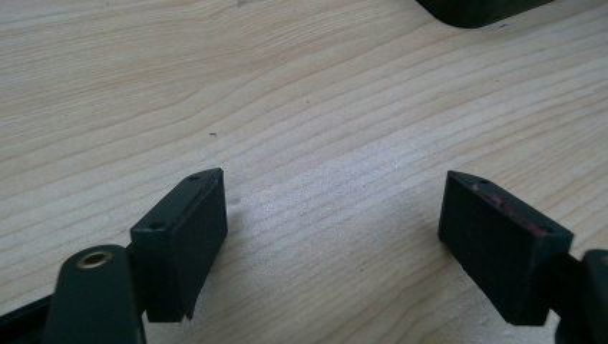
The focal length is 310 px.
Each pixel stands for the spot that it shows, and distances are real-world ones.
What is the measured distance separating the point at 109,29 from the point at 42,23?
0.034 m

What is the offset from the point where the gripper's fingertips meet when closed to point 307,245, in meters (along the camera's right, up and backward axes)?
(-0.008, -0.017, 0.008)

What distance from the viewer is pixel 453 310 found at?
0.318 feet

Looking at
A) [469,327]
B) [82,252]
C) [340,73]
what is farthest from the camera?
[340,73]

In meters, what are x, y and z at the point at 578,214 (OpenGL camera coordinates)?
(0.099, -0.015, -0.112)

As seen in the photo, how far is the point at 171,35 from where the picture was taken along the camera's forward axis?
6.00 inches

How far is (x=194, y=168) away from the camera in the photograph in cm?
11.8

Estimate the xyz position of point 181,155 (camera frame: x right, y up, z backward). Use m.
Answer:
(-0.048, 0.007, -0.120)

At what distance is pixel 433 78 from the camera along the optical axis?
5.60 inches

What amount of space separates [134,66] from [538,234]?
16.0 centimetres

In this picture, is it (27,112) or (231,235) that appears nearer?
(231,235)

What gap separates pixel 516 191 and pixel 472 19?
0.298 ft

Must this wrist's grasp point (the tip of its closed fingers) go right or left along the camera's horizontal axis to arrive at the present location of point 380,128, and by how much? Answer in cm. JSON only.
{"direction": "right", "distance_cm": 2.2}

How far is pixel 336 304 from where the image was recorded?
0.319 ft

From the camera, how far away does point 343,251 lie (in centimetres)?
10.5

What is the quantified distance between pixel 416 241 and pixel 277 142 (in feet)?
0.208

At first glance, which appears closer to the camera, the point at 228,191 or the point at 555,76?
the point at 228,191

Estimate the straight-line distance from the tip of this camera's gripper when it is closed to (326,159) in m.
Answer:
0.014

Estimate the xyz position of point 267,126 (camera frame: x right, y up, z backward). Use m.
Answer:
(-0.015, 0.019, -0.128)

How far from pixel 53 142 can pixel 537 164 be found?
19.1 centimetres

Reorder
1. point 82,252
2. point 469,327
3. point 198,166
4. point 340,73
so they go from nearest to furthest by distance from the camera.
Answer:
point 82,252 < point 469,327 < point 198,166 < point 340,73

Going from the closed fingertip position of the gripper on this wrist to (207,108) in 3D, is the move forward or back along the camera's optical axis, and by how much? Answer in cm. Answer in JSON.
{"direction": "forward", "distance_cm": 1.8}

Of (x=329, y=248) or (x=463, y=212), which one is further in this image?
(x=329, y=248)

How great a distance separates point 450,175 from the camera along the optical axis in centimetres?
8.5

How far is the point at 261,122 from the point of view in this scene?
129 millimetres

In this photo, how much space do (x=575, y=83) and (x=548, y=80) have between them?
12 millimetres

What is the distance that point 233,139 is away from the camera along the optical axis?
12.4cm
